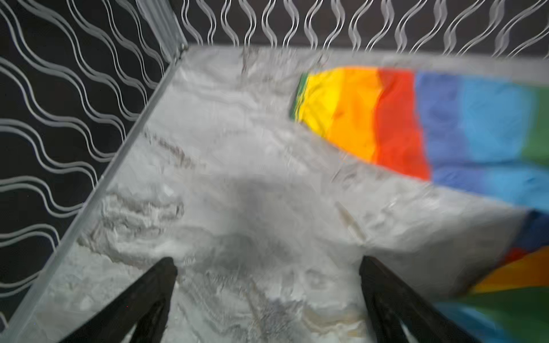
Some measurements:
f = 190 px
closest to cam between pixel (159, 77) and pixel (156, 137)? Pixel (156, 137)
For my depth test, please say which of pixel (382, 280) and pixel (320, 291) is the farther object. Pixel (320, 291)
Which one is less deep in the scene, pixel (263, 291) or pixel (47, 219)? Pixel (263, 291)
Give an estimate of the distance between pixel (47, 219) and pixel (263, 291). About 0.277 meters
